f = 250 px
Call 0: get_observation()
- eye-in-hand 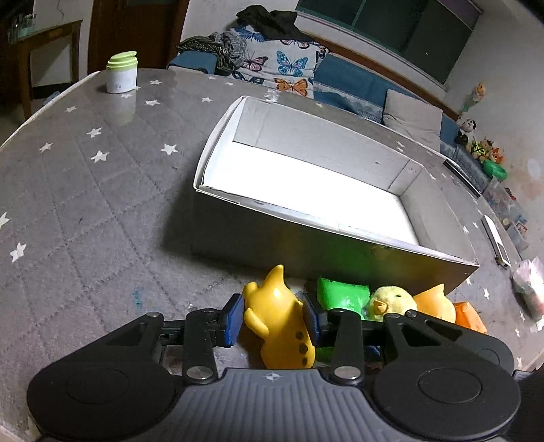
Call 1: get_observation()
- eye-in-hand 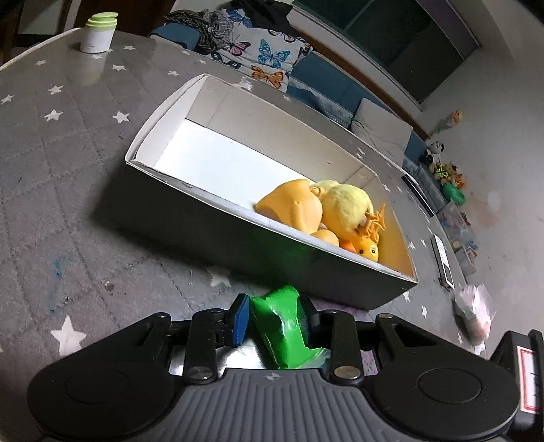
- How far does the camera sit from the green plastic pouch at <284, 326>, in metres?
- 0.159 meters
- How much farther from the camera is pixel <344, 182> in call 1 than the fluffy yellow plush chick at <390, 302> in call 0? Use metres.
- 0.182 meters
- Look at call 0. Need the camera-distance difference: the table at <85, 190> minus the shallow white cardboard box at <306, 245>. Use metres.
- 0.027 meters
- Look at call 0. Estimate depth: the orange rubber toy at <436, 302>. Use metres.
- 0.183 meters
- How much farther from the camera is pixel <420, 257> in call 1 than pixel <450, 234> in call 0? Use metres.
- 0.209 meters
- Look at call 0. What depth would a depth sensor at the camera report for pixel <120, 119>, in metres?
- 0.294 meters
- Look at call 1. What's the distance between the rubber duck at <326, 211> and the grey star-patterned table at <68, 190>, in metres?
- 0.239 meters
